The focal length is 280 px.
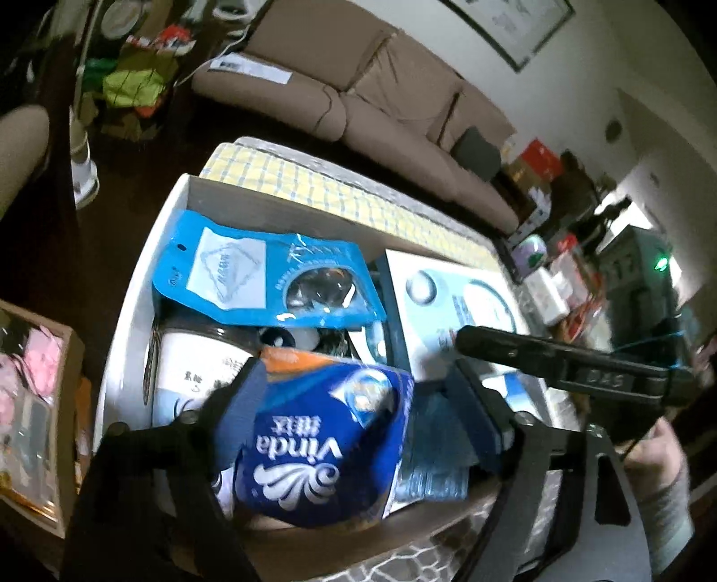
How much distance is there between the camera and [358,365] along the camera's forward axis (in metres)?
0.132

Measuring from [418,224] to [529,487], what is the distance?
22.57 inches

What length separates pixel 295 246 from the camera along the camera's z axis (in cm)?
21.8

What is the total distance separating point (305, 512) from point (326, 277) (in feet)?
0.514

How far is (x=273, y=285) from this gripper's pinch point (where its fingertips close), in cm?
8.4

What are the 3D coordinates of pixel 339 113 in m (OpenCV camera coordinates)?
(-0.064, -0.655, 0.884)

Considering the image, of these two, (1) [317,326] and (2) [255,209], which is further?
(2) [255,209]

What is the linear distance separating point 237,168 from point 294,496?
0.422 meters

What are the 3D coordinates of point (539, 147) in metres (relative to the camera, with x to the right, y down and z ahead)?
(1.617, -1.243, 1.801)

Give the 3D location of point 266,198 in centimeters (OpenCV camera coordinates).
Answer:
(-7.1, -7.2, 20.5)

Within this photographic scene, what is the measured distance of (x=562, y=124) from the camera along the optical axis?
1681mm

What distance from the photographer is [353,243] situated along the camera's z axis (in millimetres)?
255

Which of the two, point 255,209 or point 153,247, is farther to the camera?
point 255,209

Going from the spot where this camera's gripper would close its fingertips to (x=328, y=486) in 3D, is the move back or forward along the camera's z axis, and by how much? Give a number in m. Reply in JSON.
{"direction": "back", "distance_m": 0.021}

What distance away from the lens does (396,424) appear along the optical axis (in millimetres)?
134

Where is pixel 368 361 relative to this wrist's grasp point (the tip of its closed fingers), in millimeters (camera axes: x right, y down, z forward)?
(11, 26, 94)

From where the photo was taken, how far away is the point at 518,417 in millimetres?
75

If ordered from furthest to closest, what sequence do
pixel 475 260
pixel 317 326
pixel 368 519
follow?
pixel 475 260
pixel 317 326
pixel 368 519

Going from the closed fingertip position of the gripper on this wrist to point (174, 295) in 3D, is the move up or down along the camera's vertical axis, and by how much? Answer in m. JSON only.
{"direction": "up", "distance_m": 0.031}

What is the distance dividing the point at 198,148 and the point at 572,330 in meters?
1.470

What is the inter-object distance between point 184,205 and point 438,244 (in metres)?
0.514

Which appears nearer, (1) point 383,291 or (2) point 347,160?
(1) point 383,291

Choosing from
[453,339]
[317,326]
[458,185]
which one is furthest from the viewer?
[458,185]

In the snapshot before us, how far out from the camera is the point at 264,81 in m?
0.713

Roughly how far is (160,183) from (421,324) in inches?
41.58

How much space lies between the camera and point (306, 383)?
130 mm

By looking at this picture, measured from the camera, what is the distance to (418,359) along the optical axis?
21.5cm
